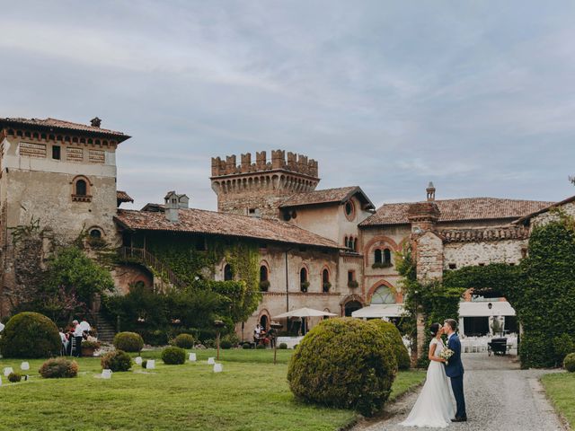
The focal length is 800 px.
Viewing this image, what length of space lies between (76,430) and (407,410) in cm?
726

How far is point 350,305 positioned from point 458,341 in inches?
1648

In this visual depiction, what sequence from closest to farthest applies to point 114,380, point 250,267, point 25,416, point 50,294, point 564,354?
1. point 25,416
2. point 114,380
3. point 564,354
4. point 50,294
5. point 250,267

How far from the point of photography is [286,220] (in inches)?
2344

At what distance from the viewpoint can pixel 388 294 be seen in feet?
190

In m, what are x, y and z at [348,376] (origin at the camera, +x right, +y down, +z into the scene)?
(1.20, 3.19, 15.73)

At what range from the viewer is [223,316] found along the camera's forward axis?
43.0 meters

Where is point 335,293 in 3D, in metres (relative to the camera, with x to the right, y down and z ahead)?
(3.34, 5.40, 55.38)

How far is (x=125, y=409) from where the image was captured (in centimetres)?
1504

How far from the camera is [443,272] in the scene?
27594 millimetres

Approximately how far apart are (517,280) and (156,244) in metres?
21.5

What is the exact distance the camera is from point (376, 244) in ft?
193

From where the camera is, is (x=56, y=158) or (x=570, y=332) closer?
(x=570, y=332)

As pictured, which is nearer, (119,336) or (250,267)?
(119,336)

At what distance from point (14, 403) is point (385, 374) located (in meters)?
7.33

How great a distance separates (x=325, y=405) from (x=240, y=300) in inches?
1159

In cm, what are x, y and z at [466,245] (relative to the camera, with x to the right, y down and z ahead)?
(621, 104, 2761)

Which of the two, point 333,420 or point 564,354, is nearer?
point 333,420

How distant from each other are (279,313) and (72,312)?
15026 millimetres

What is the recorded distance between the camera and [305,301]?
5197 cm

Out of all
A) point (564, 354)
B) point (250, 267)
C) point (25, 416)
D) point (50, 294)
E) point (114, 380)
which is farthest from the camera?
point (250, 267)

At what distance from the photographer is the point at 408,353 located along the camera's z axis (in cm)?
2566

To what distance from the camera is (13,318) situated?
92.4ft
